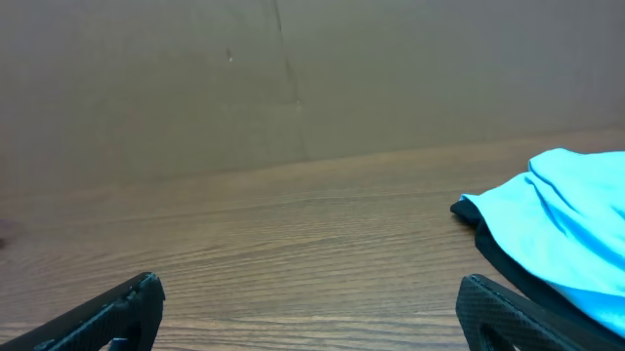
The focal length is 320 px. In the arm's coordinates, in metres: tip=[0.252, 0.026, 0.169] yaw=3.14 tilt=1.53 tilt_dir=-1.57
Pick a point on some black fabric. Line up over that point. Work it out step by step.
Black fabric: pixel (532, 287)
Where the gripper would land: below the picture
Offset right in the picture ≈ 0.175 m
Offset up in the picture ≈ 0.141 m
Picture right, in the arm's axes = (cos(yaw), sin(yaw)) = (cos(3.14), sin(3.14)) = (-1.000, 0.002)
Picture up, in the arm's axes = (-sin(yaw), cos(yaw)) = (-0.002, -1.000)
Move = offset right · picture right + offset up · picture up = 0.175 · (-1.000, 0.002) + 0.141 · (-0.002, -1.000) = (-0.175, -0.141) m
Goal = tip + move = (0.252, 0.026) + (-0.175, -0.141) = (0.077, -0.115) m
Distance to move = √((-0.175)² + (-0.141)²) = 0.225 m
Lined up to begin with (within 0.02 m)? 0.225 ≥ 0.02, so no
